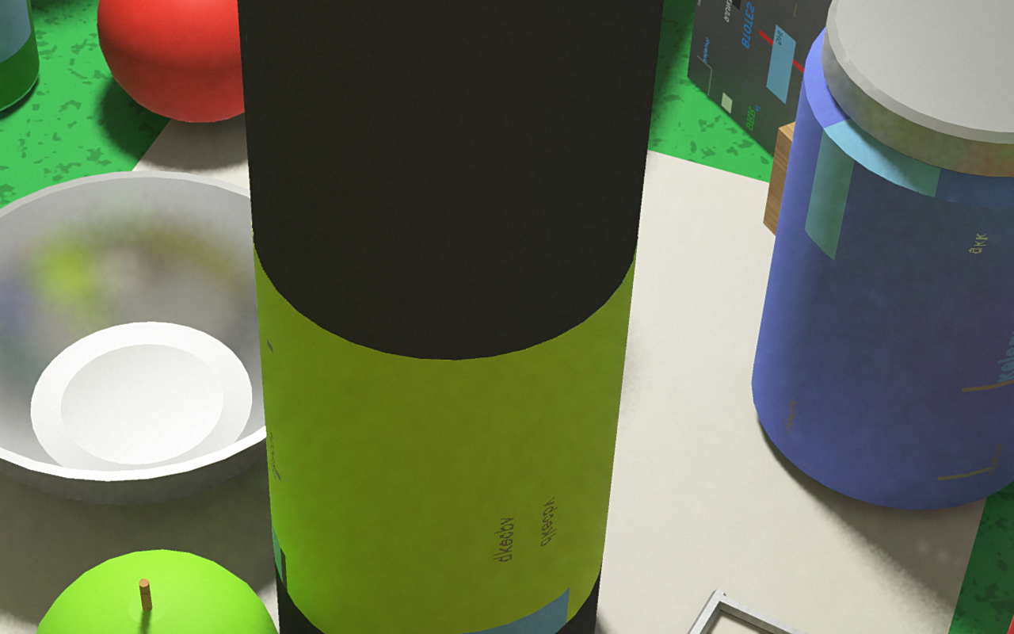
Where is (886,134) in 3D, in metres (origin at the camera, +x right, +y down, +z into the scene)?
(0.096, -0.046, 0.549)

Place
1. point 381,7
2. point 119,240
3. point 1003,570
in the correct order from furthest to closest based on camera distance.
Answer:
1. point 119,240
2. point 1003,570
3. point 381,7

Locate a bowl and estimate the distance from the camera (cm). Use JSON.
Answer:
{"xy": [129, 338], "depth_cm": 67.3}

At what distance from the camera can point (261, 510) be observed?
633 millimetres

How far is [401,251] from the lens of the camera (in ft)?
1.454

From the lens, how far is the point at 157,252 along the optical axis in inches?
26.67

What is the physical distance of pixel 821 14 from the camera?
691 millimetres

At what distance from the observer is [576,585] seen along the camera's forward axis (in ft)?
1.809

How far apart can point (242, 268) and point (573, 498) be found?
18.9 centimetres

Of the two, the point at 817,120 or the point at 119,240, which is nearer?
the point at 817,120

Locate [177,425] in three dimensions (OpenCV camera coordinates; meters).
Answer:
(-0.098, 0.033, 0.649)

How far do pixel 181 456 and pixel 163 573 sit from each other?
3.97 inches

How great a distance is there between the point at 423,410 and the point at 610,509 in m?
0.171

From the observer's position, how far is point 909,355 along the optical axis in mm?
589

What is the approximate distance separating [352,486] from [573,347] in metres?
0.065

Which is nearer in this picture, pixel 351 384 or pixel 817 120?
pixel 351 384

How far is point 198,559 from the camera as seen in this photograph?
1.819ft

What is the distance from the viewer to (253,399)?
2.152ft
